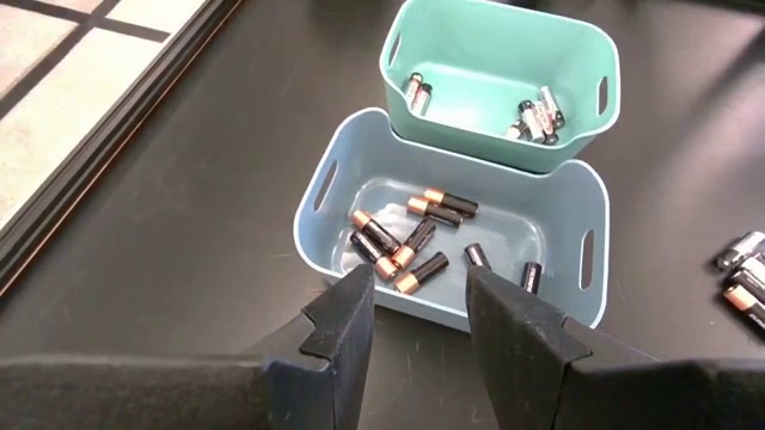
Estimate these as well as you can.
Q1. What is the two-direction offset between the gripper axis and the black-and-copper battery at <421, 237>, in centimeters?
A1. Right by 1.8 centimeters and down by 6.8 centimeters

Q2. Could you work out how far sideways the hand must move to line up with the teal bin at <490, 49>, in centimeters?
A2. Right by 10.0 centimeters

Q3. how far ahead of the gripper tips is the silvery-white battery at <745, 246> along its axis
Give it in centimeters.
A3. Roughly 20.6 centimeters

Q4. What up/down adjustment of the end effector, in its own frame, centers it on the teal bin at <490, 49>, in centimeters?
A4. Up by 8.5 centimeters

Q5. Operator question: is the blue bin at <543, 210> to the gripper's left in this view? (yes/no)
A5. No

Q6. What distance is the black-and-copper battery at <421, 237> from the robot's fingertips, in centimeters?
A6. Roughly 21.3 centimeters

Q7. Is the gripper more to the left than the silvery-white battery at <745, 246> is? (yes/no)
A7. Yes

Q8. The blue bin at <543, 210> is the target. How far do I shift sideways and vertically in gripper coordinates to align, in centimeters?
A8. Right by 12.2 centimeters and down by 4.9 centimeters

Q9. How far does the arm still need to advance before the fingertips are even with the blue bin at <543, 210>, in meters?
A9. Roughly 0.213 meters

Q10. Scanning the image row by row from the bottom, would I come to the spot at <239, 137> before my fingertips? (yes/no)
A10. No

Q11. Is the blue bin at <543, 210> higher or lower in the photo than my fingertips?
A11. Higher

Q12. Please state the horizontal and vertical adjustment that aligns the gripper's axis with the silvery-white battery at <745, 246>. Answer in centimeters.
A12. Right by 29.8 centimeters and down by 7.9 centimeters

